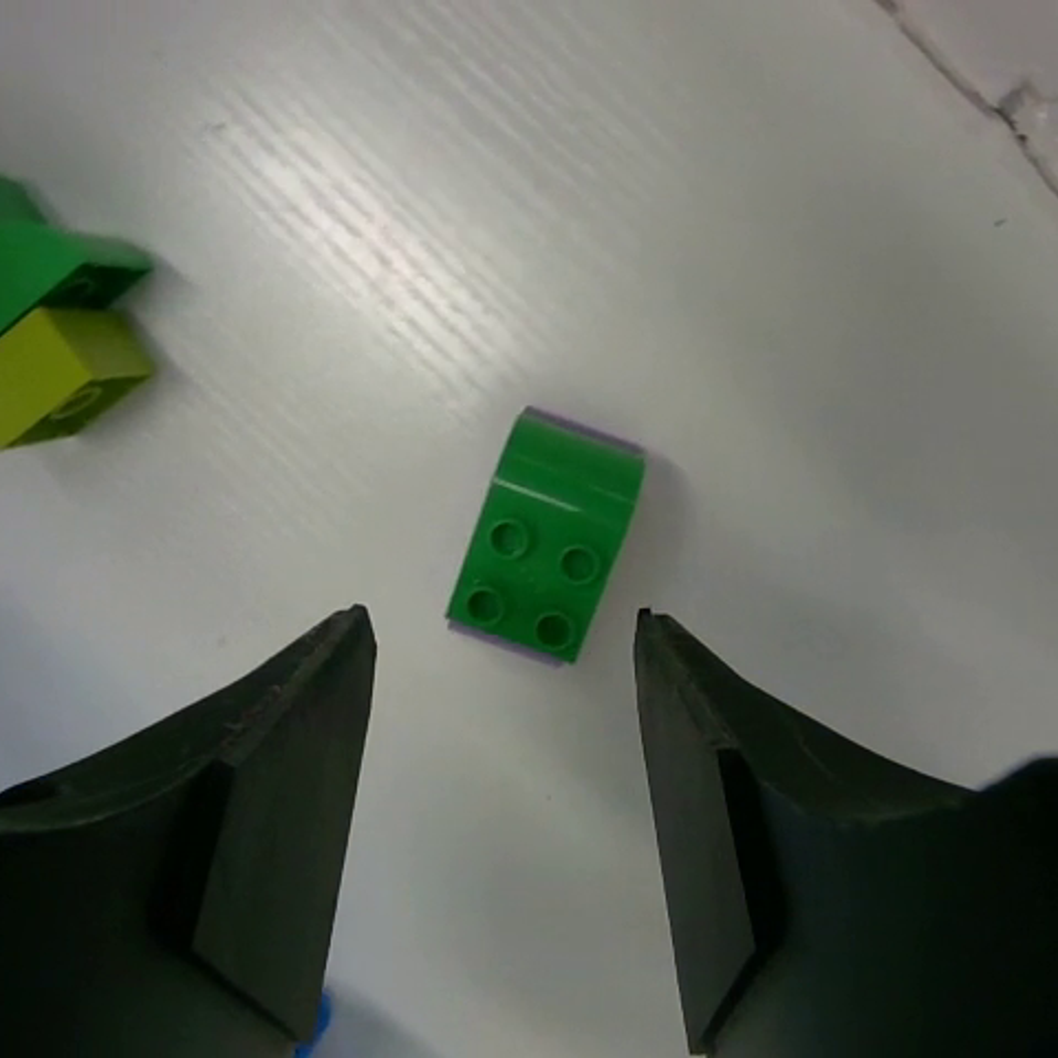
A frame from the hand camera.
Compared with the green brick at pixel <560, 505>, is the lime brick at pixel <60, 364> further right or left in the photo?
left
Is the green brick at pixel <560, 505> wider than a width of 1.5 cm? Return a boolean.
true
